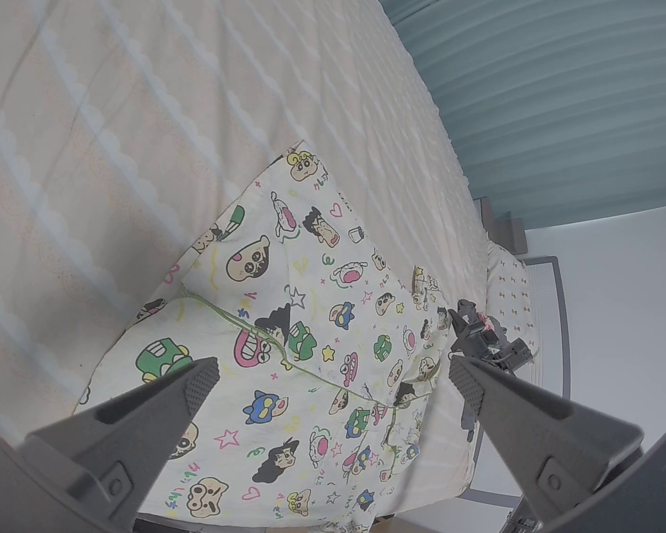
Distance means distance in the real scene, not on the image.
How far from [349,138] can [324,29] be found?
274 millimetres

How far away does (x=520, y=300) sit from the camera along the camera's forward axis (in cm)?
122.9

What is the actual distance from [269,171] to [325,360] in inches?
9.54

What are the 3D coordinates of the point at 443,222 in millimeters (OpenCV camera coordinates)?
(349, -135, 732)

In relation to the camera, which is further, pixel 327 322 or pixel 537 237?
pixel 537 237

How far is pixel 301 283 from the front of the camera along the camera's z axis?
0.292 meters

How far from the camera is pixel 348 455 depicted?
1.079ft

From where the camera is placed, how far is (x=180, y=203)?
198mm

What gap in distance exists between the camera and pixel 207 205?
216mm

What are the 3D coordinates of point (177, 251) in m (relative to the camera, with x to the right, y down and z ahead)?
(-0.136, -0.011, 0.195)

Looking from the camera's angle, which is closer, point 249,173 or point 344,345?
point 249,173

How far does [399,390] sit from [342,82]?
0.605m

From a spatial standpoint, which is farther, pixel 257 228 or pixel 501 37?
pixel 501 37

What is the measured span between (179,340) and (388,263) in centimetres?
37.0

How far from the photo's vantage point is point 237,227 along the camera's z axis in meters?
0.231

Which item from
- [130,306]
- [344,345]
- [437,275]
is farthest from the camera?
[437,275]

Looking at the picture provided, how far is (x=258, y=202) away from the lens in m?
0.248

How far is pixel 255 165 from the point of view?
0.846ft

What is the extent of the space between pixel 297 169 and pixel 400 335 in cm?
35.5

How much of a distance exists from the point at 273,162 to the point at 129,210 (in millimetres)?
166

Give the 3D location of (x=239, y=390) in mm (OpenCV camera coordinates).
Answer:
(-89, 121, 218)

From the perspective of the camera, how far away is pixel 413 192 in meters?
0.590

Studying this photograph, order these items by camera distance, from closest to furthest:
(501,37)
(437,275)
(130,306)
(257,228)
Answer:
(130,306), (257,228), (437,275), (501,37)
